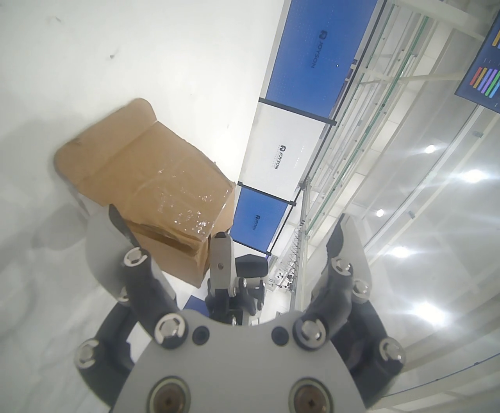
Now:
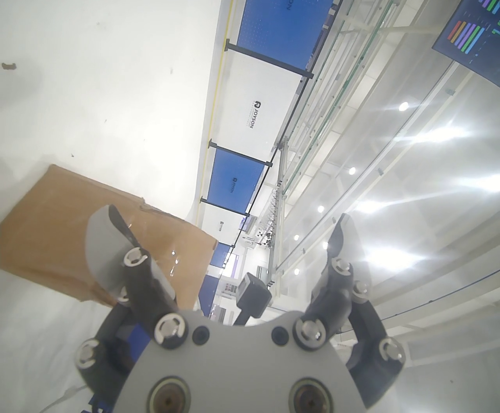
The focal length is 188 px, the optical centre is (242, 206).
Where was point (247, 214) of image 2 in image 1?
[269, 253]
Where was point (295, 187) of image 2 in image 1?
[319, 227]
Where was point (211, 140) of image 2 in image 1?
[238, 180]
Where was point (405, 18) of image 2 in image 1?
[424, 68]
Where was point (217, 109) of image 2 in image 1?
[245, 152]
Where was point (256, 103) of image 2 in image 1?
[281, 147]
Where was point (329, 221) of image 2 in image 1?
hidden
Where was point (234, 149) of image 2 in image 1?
[259, 188]
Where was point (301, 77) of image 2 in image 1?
[325, 124]
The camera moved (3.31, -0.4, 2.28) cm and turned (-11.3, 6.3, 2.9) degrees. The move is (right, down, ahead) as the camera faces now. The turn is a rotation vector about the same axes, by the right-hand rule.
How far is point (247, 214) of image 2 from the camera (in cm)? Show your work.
In image 1: (269, 253)
Lens distortion: small
Without the rotation = (269, 253) rotated by (11.3, -6.3, -2.9) degrees = (249, 214)
Shift in x = 249 - 247 = 2 px, too small to triangulate
Estimated depth ≈ 432.2 cm
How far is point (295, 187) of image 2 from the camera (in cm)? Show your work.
In image 1: (319, 227)
Lens distortion: small
Without the rotation = (319, 227) rotated by (11.3, -6.3, -2.9) degrees = (296, 186)
Shift in x = 296 - 295 = 1 px, too small to triangulate
Estimated depth ≈ 627.0 cm
